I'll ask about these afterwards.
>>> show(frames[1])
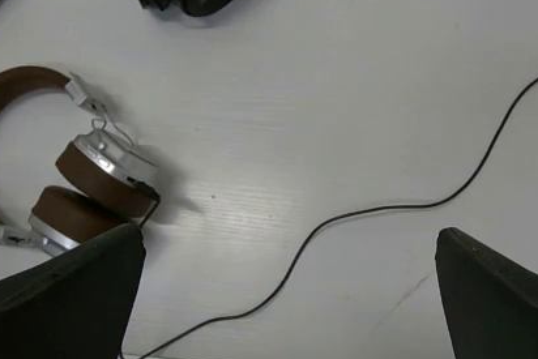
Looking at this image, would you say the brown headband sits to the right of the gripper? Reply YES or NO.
NO
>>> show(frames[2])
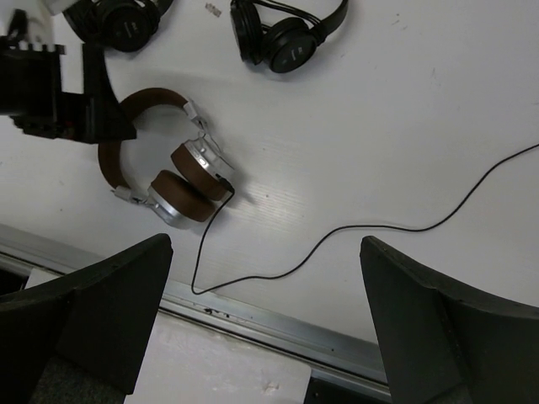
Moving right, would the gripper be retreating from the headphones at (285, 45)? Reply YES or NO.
NO
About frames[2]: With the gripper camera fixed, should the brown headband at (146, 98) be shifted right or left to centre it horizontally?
Right
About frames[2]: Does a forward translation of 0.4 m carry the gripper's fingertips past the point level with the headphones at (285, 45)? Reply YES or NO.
YES
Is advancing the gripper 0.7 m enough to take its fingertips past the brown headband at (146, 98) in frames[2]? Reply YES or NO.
YES
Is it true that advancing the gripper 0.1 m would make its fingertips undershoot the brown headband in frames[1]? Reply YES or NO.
YES
